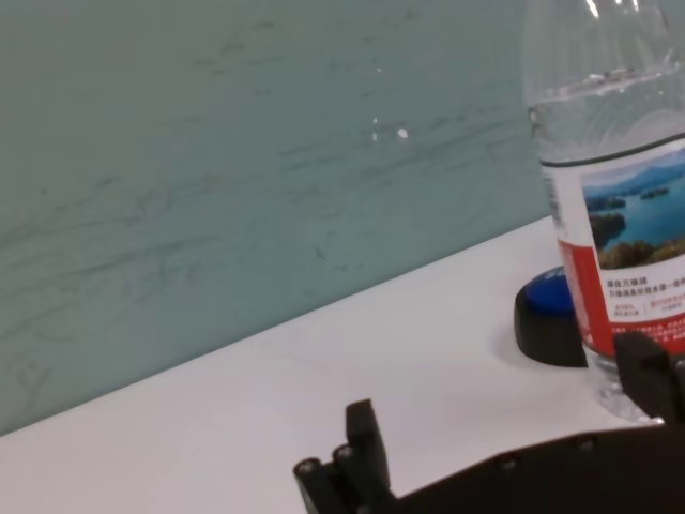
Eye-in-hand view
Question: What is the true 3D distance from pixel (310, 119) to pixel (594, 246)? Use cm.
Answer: 33

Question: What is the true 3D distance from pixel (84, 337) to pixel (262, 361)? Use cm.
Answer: 15

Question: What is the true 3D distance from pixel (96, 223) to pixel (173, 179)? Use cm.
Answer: 7

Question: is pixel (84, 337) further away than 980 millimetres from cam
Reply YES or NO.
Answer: NO

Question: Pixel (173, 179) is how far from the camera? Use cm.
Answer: 52

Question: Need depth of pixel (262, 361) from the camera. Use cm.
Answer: 50

